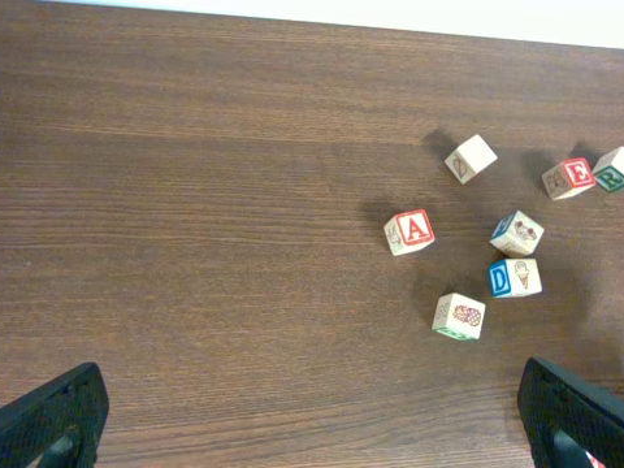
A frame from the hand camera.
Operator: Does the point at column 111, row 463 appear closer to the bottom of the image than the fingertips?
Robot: Yes.
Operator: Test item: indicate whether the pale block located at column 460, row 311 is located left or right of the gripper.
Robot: Right.
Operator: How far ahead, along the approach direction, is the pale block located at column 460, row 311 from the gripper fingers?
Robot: Approx. 21.9 centimetres.
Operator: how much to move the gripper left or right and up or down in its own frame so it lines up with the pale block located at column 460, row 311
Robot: 12.2 centimetres right / 14.1 centimetres down.
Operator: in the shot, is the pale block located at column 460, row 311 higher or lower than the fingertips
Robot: Higher.
